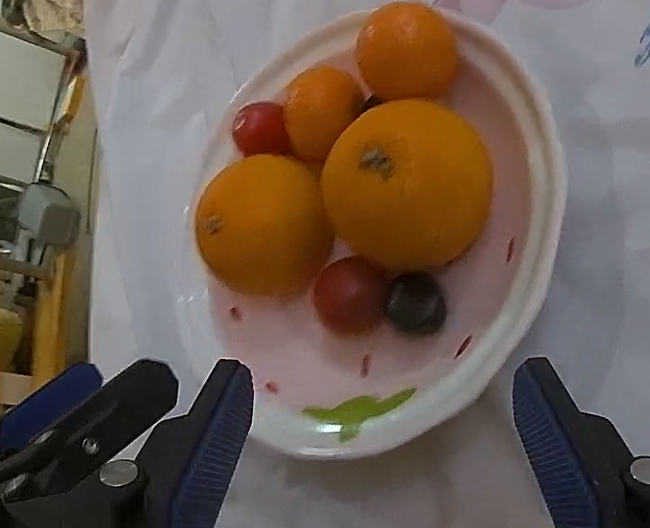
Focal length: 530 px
**Question:** Which is closer to the camera if you compare the plate at column 536, row 214 and the spot at pixel column 15, row 280?
1) the spot at pixel column 15, row 280
2) the plate at column 536, row 214
**Answer:** 2)

**Question:** Which is closer to the camera if you compare the spot at pixel column 387, row 342 and the spot at pixel column 191, row 42?
1) the spot at pixel column 191, row 42
2) the spot at pixel column 387, row 342
**Answer:** 2)

**Question:** Which is closer to the camera if you compare the spot at pixel column 618, row 132 and the spot at pixel column 22, row 280?
1) the spot at pixel column 618, row 132
2) the spot at pixel column 22, row 280
**Answer:** 1)

